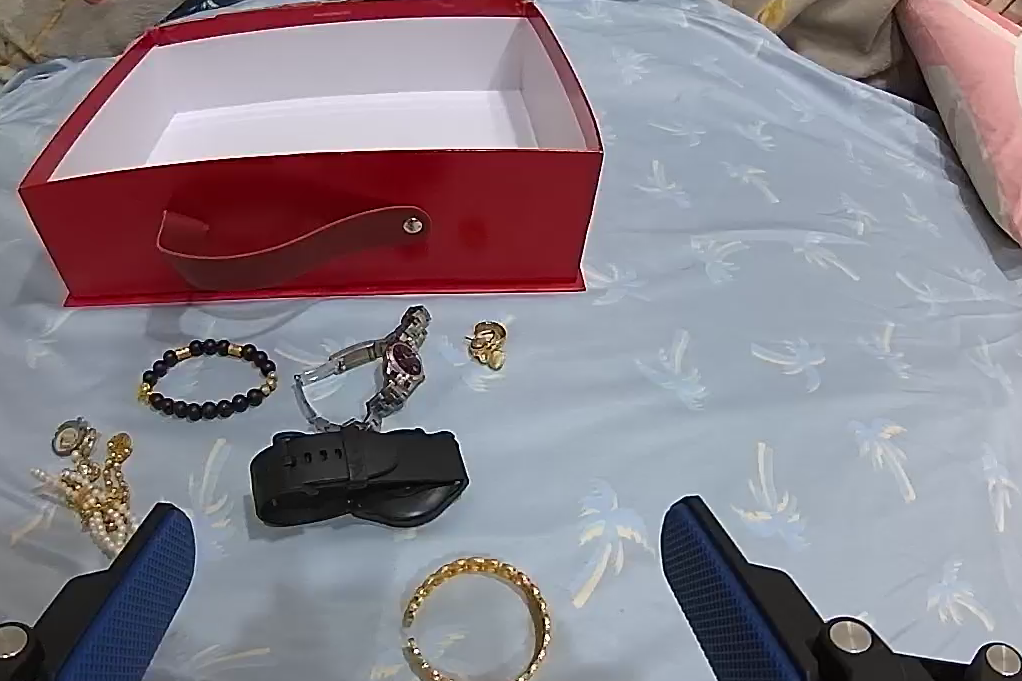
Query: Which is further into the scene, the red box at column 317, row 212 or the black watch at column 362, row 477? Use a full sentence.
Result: Of the red box at column 317, row 212 and the black watch at column 362, row 477, the camera is farther from the red box.
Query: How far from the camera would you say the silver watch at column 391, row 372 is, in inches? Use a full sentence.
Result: The silver watch at column 391, row 372 is at a depth of 11.6 inches.
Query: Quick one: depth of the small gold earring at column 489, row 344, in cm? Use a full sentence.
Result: Looking through the camera, the small gold earring at column 489, row 344 is about 32.0 centimeters away.
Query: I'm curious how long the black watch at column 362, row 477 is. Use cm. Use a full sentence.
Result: Tip to tip, the black watch at column 362, row 477 measures about 9.1 centimeters.
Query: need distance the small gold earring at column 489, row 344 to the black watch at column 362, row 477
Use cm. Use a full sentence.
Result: Measured in 3D, the distance from the small gold earring at column 489, row 344 to the black watch at column 362, row 477 is 11.4 centimeters.
